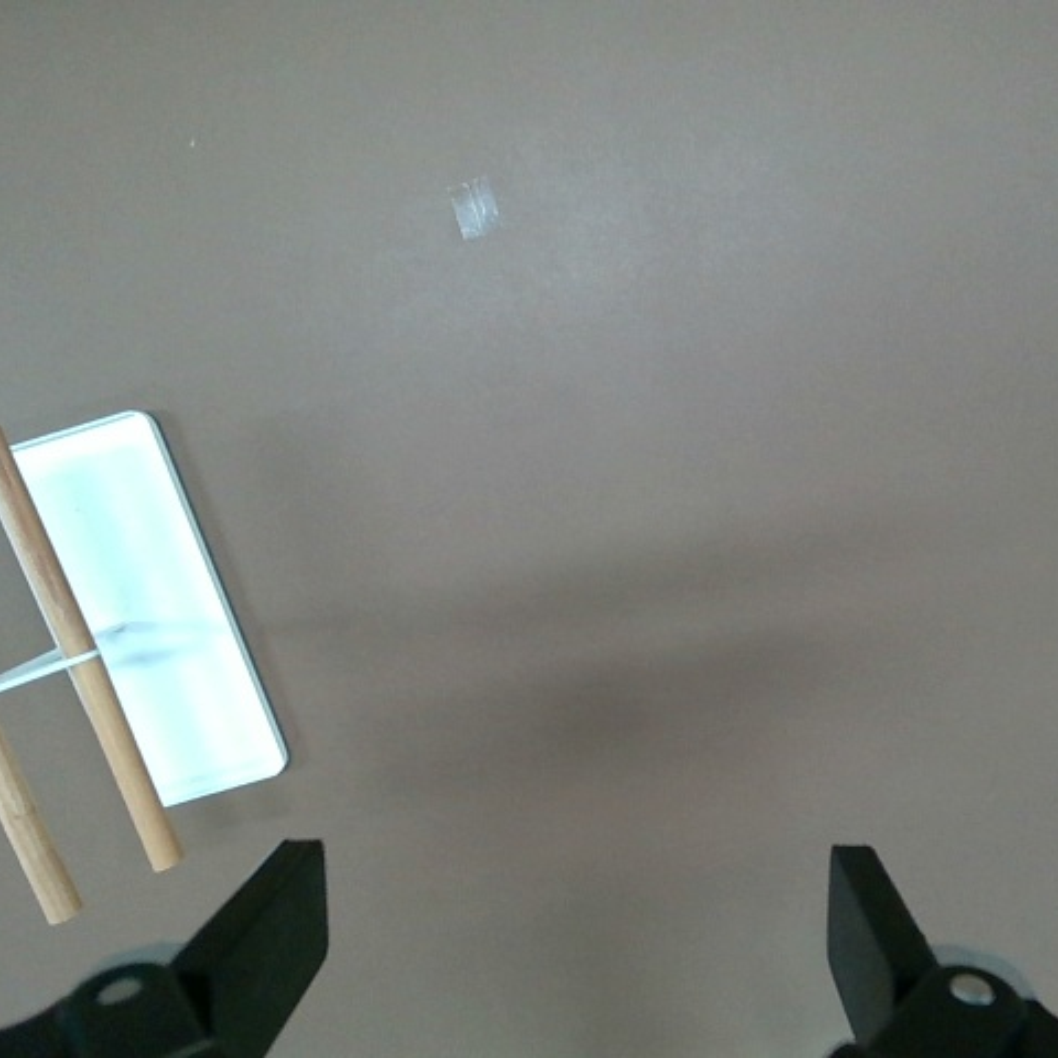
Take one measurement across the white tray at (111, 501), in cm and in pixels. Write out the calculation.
Real size ≈ 24.3 cm
Edges: (80, 426), (226, 791)
Size in pixels = sqrt((226 - 80)^2 + (791 - 426)^2) = 393 px
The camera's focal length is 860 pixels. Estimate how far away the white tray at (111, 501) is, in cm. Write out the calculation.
Depth = focal length * real size / size in pixels = 860 * 24.3 / 393 = 53.2 cm
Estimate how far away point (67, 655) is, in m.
0.423
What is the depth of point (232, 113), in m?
0.478
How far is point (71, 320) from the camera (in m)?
0.496
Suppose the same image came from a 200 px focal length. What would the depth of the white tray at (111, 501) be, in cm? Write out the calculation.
Depth = focal length * real size / size in pixels = 200 * 24.3 / 393 = 12.4 cm
